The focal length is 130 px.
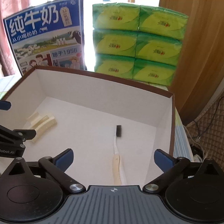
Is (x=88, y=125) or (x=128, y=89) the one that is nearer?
(x=128, y=89)

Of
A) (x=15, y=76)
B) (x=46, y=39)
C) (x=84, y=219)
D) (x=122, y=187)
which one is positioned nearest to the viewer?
(x=84, y=219)

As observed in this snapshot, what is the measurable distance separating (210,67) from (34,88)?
0.756 meters

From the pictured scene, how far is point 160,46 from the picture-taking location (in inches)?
12.51

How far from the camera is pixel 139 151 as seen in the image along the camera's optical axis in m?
0.271

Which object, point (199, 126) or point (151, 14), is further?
point (199, 126)

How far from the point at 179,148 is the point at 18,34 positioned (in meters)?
0.526

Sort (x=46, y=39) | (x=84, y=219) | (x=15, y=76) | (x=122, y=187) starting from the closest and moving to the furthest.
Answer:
(x=84, y=219)
(x=122, y=187)
(x=46, y=39)
(x=15, y=76)

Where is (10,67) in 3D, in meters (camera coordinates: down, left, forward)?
(-0.558, 1.225, 1.125)

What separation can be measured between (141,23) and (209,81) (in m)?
0.548

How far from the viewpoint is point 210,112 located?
0.584 meters

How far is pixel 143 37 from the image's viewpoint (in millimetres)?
312

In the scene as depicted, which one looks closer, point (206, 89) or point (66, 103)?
point (66, 103)

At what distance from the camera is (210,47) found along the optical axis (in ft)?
1.314

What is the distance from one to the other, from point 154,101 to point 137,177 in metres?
0.160

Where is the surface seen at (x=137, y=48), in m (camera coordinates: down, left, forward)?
(-0.186, -0.074, 0.342)

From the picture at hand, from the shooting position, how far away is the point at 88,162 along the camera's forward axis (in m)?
0.252

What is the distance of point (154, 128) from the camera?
30.7 cm

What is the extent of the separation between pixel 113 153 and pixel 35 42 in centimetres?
36.4

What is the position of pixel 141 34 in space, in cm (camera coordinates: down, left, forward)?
(-21.9, -8.1, 30.8)

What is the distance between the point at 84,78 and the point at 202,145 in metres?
0.756

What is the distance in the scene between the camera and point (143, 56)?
1.167 feet

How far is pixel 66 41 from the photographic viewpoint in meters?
0.316
